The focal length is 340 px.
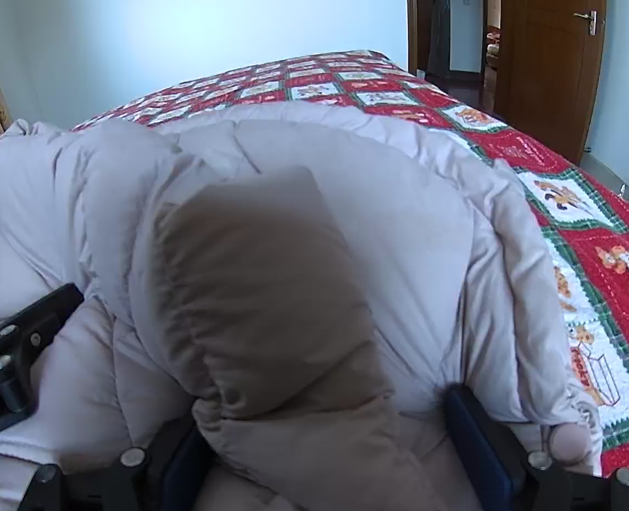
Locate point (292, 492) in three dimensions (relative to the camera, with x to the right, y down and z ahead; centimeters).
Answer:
(-0.6, 5.5, 6.4)

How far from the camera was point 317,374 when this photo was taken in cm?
7.2

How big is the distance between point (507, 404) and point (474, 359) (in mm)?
18

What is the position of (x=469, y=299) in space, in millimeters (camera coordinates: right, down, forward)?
(48, 13, 96)

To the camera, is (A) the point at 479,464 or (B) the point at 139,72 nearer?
(A) the point at 479,464

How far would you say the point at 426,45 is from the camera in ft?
9.624

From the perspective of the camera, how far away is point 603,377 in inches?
4.16

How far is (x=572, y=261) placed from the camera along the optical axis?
166 mm

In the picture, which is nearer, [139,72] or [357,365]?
[357,365]

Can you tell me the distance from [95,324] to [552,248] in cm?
24.4

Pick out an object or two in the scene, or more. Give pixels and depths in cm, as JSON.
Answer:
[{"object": "jacket", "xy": [266, 287], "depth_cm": 7.5}]

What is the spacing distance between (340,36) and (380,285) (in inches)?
80.80

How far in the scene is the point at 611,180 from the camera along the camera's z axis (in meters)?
1.220

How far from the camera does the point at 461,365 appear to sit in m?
0.092

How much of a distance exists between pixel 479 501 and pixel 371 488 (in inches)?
1.10

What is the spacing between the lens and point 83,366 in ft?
0.285

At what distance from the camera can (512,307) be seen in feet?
0.298

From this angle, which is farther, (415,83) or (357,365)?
(415,83)
